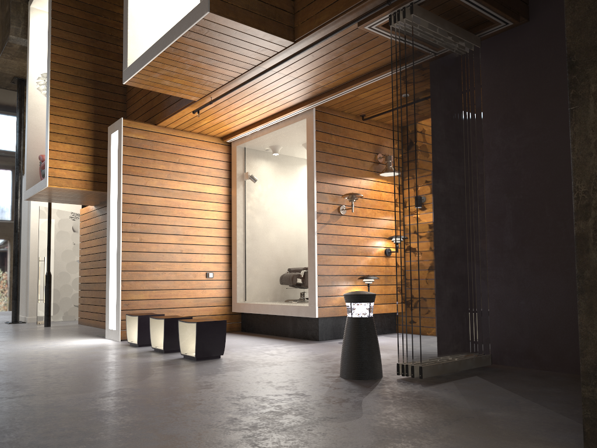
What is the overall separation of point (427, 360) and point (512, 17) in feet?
9.78

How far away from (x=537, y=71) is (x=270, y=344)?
4.15 m

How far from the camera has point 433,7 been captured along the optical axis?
4.34 m

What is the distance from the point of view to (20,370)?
471 cm

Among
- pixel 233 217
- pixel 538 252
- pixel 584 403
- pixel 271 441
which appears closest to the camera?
pixel 584 403

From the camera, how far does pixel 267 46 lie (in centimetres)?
503

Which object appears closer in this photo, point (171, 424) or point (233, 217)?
point (171, 424)

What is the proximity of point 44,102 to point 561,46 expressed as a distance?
8177 millimetres

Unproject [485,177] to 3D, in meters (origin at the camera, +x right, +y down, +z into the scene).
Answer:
(1.77, -0.68, 4.88)

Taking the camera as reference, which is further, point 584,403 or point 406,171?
point 406,171

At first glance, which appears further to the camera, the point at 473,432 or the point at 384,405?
the point at 384,405

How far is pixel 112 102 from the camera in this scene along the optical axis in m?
8.30

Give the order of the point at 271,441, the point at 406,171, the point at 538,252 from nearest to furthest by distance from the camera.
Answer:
the point at 271,441 → the point at 406,171 → the point at 538,252

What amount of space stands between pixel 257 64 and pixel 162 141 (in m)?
2.62

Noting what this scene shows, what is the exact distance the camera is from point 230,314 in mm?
8118

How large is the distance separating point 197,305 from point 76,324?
12.0 ft

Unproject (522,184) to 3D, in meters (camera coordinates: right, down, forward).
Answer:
(1.99, -0.58, 4.60)

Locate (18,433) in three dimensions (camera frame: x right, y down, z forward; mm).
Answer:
(-1465, 960, 2706)

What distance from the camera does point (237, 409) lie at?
3.15 meters

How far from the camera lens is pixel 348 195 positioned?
6.72 metres

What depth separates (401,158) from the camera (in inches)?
166

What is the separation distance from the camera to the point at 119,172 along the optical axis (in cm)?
718

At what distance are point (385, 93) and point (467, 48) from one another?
1.78m
